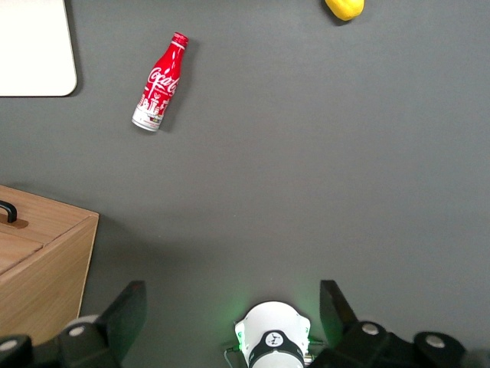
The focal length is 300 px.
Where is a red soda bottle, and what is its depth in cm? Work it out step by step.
Location: (160, 83)
Edges: (142, 128), (182, 35)
Apparent size = √((182 − 142)² + (128 − 35)²) = 101 px
True size ≈ 19.4 cm
Distance = focal length × true size ÷ apparent size = 300 × 19.4 ÷ 101 = 57.6 cm
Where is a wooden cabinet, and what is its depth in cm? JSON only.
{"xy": [38, 261], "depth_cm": 48.3}
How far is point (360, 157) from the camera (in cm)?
66.2
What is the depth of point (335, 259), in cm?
73.3
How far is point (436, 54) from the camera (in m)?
0.606
